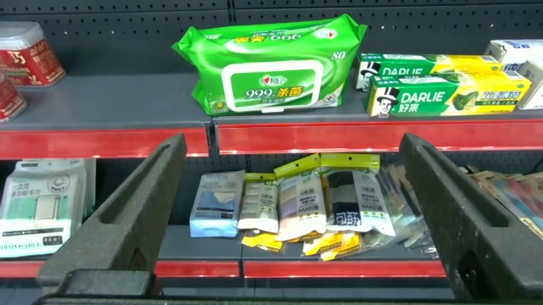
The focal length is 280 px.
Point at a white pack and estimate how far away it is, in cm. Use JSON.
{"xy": [259, 203], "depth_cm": 71.8}
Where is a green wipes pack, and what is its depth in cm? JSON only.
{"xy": [274, 67], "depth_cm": 29.7}
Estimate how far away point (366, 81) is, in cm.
38.7
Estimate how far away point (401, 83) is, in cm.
33.2
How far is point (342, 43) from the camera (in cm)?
29.2
